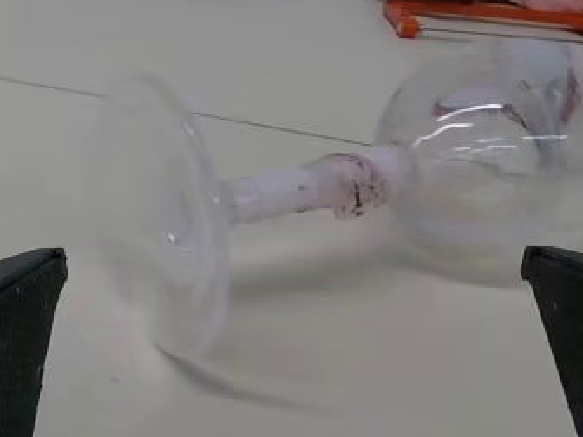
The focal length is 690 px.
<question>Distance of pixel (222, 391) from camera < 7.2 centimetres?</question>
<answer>No.</answer>
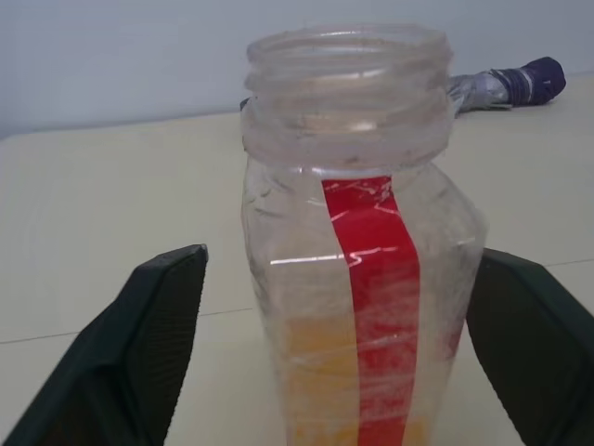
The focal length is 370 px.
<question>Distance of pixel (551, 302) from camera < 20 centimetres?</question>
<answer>Yes.</answer>
